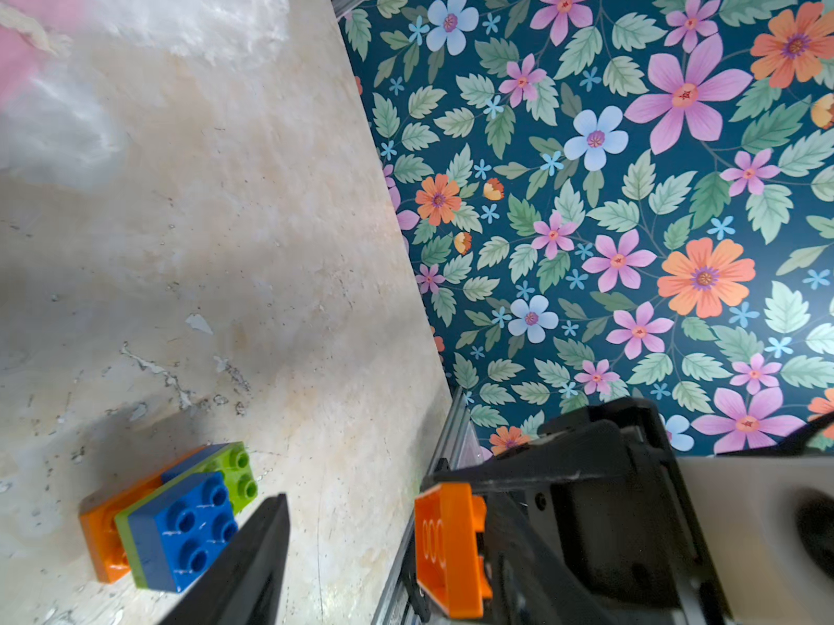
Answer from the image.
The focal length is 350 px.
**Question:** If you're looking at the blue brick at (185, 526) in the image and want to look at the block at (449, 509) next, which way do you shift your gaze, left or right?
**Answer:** right

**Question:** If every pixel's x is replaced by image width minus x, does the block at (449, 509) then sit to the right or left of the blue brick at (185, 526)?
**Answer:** left

